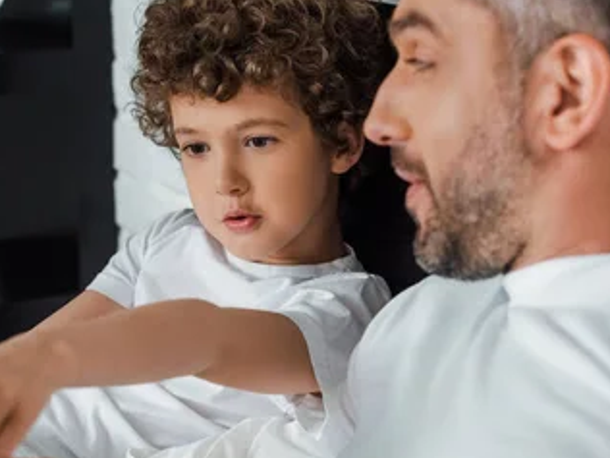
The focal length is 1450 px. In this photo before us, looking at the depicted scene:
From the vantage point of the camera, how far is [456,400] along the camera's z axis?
3.26 ft

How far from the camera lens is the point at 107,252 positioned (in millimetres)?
2211

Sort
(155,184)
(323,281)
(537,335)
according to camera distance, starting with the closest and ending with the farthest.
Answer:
(537,335), (323,281), (155,184)

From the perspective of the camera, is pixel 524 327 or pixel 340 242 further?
pixel 340 242

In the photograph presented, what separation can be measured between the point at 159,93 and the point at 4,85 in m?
0.64

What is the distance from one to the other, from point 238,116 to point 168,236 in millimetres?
236

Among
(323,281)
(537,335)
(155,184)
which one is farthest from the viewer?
(155,184)

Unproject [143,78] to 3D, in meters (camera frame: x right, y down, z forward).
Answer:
(-0.18, -0.16, 1.58)

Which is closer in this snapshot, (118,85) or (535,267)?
(535,267)

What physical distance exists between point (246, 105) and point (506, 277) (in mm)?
447

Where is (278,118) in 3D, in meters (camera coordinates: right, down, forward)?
(-0.03, -0.11, 1.43)

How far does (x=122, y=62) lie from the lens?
2092 mm

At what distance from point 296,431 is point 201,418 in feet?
0.52

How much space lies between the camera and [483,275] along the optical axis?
3.52 feet

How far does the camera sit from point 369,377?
1174mm

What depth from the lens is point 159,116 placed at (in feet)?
5.39

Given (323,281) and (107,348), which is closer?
(107,348)

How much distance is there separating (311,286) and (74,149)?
3.07 ft

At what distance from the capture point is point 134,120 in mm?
2052

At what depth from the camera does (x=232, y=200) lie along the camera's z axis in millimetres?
1425

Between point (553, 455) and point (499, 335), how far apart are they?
145 millimetres

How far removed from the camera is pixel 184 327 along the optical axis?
1194 mm

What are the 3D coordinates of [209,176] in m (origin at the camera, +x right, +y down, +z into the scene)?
(-0.10, -0.05, 1.44)
